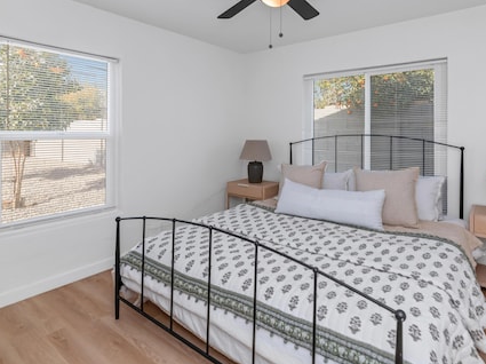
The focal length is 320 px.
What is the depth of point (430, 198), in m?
2.688
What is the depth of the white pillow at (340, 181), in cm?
307.8
